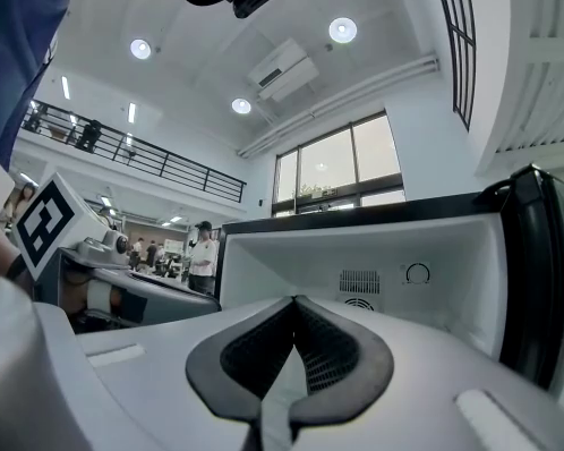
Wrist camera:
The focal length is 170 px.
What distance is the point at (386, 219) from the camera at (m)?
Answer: 0.15 metres.
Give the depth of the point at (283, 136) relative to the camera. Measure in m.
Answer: 4.68 metres.
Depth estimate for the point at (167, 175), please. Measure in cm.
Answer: 400 centimetres.
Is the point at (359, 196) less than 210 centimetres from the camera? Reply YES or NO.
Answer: NO.
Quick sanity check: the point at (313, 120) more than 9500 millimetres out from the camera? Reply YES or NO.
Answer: NO.
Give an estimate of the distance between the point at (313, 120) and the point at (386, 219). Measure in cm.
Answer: 474 centimetres.
